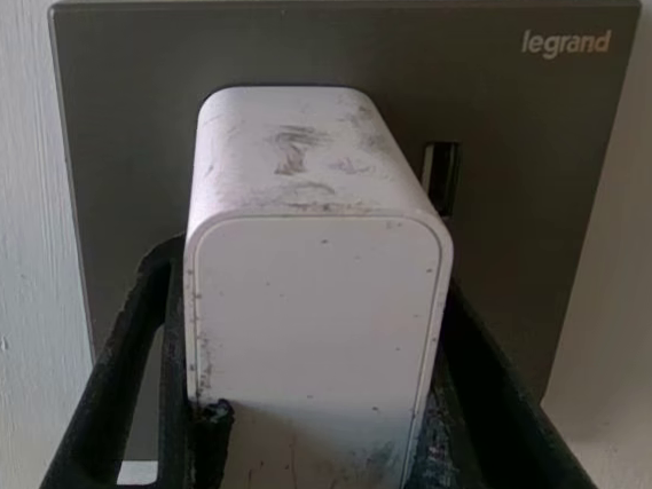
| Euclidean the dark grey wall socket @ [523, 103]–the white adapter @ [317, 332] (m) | 0.06 |
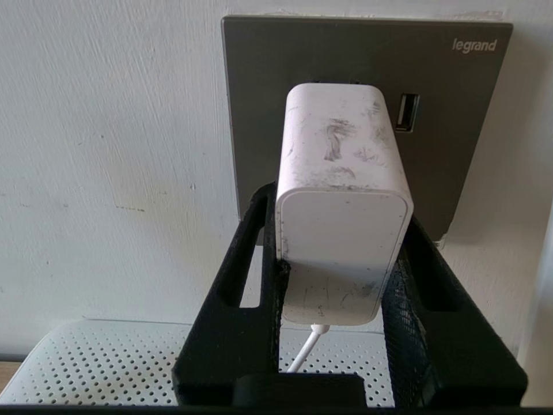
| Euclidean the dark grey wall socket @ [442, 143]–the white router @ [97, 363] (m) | 0.20 |
